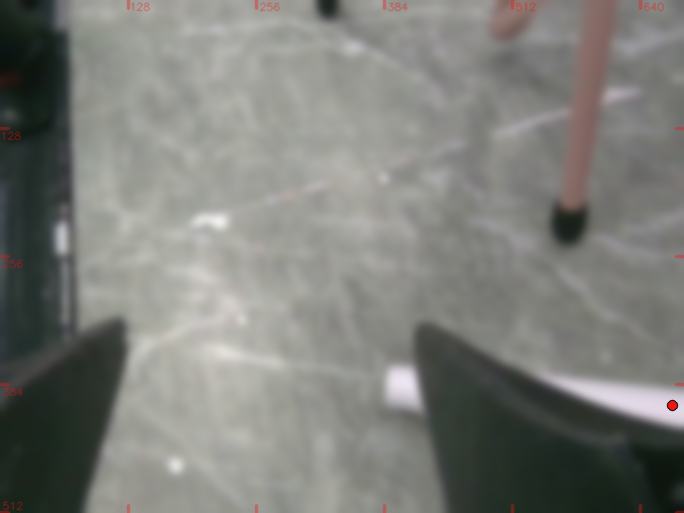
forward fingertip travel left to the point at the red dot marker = 2.4 cm
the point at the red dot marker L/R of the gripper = right
